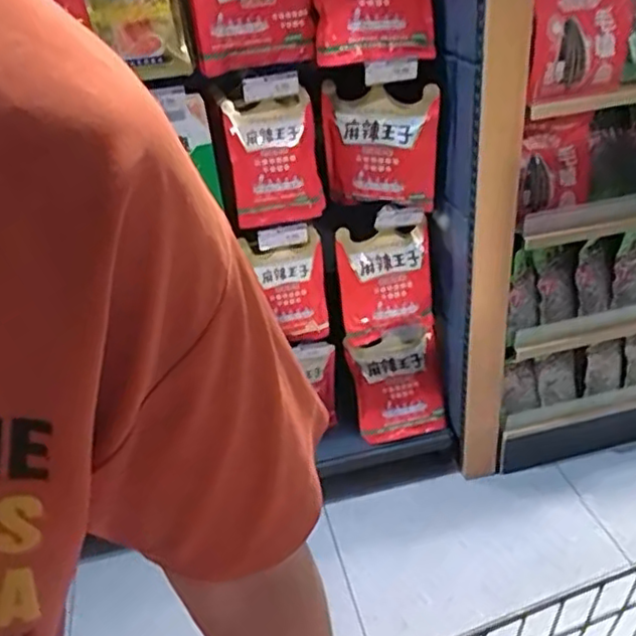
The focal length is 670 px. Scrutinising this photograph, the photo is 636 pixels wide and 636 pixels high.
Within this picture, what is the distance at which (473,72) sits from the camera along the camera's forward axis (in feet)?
3.938

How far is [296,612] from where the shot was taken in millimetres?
409

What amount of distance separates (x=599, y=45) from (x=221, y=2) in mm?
677

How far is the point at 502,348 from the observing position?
60.49 inches

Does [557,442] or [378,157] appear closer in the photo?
[378,157]

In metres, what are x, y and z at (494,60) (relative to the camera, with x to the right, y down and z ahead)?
(0.311, -0.452, 1.183)

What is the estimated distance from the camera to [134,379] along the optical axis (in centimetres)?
22.9

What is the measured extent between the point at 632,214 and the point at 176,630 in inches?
52.21

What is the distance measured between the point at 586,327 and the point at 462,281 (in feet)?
1.247

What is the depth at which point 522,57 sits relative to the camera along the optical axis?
1.180 meters

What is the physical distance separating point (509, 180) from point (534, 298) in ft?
1.097

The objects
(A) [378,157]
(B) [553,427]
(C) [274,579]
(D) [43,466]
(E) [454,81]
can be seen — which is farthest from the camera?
(B) [553,427]

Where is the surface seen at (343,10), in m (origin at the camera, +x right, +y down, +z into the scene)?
(0.047, -0.557, 1.219)

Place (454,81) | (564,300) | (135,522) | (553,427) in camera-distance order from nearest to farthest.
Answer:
(135,522) < (454,81) < (564,300) < (553,427)

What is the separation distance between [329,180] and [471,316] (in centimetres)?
44.0

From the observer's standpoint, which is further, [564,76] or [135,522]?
[564,76]

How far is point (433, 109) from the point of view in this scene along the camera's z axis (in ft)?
4.220

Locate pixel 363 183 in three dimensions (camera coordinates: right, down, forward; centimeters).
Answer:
(9.8, -28.8, 144.0)

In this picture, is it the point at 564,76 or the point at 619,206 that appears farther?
the point at 619,206

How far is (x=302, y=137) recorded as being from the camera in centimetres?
138.1

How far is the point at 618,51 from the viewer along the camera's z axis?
1199 millimetres

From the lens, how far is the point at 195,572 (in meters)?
0.321

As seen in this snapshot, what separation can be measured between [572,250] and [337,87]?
606mm
